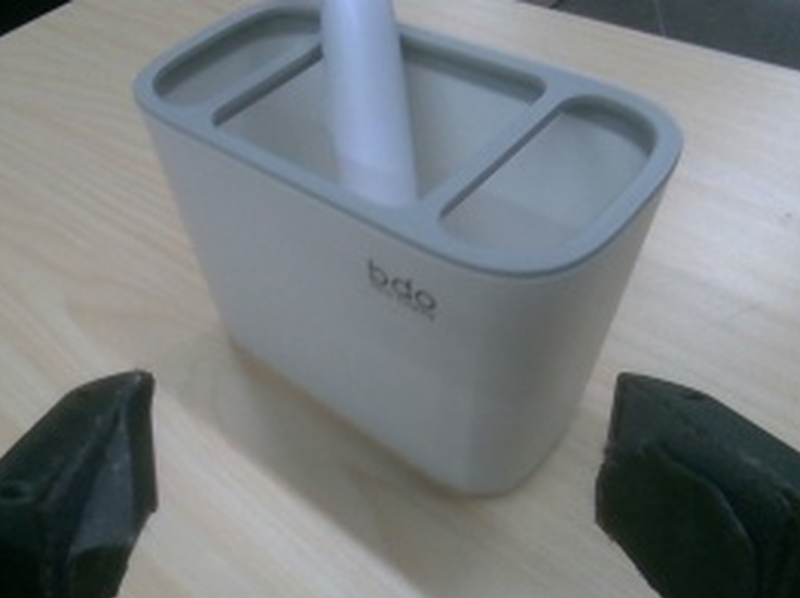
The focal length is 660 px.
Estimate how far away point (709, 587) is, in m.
0.07
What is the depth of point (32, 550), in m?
0.07
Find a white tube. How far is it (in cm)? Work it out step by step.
Pixel: (367, 120)
Edge pixels: (327, 106), (403, 97)
Size in pixels = √((403 - 327)² + (106 - 97)²) = 77 px
Real size ≈ 2.3 cm
Depth = focal length · real size / size in pixels = 660 · 2.3 / 77 = 19.7 cm
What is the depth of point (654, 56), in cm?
38.2
